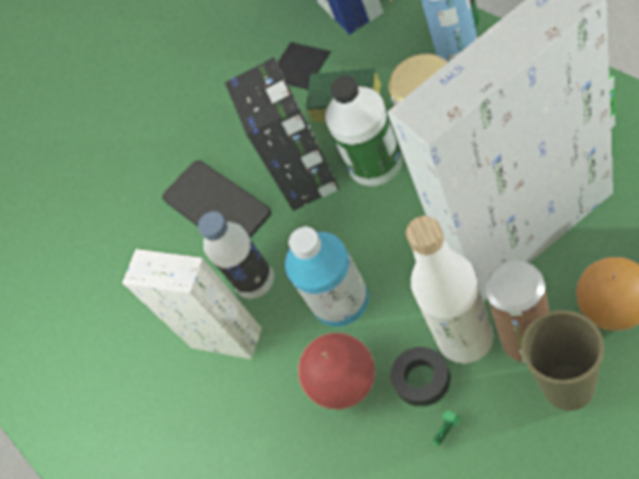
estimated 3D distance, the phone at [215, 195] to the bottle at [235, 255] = 18.6 cm
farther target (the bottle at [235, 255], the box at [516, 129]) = the bottle
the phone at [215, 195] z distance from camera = 114.8 cm
